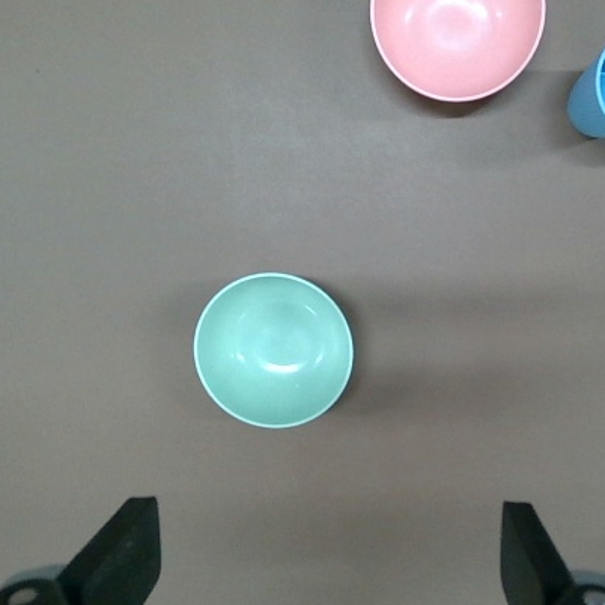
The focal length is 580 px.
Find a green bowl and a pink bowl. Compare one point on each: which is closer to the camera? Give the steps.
Green bowl: pixel (271, 340), depth: about 53.9 cm
Pink bowl: pixel (455, 2), depth: about 48.2 cm
Compare the depths: 48.2 < 53.9
Closer: pink bowl
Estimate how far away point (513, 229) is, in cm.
52.3
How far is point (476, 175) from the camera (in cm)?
51.6
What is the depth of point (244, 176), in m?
0.519
